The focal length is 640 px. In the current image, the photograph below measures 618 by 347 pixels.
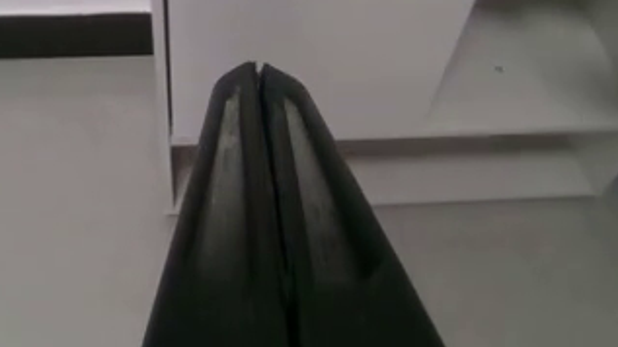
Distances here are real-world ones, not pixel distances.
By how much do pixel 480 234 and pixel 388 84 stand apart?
10.03 inches

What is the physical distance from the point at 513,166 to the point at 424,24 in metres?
0.301

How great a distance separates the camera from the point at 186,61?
47.5 centimetres

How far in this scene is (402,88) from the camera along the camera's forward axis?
0.554 m

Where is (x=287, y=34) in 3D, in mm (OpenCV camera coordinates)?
(-17, -105, 474)

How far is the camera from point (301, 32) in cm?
47.5

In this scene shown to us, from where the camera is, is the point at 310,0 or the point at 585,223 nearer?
the point at 310,0

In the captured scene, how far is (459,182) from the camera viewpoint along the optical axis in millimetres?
731

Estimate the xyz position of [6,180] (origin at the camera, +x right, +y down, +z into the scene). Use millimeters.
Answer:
(-328, 9, 651)

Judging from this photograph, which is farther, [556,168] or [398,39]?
[556,168]

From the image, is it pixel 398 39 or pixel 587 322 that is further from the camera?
pixel 587 322

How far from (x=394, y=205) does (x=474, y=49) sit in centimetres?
18.6

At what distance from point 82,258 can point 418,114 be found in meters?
0.356

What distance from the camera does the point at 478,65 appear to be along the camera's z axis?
66.6 cm

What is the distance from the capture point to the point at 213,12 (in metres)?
0.443

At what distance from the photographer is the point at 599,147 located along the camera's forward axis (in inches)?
28.60

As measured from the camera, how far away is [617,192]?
2.578 ft

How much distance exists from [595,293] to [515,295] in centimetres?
8.5

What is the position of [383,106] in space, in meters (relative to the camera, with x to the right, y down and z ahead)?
(0.061, -0.059, 0.566)

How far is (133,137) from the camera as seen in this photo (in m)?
0.704

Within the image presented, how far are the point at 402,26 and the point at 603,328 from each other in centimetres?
39.3
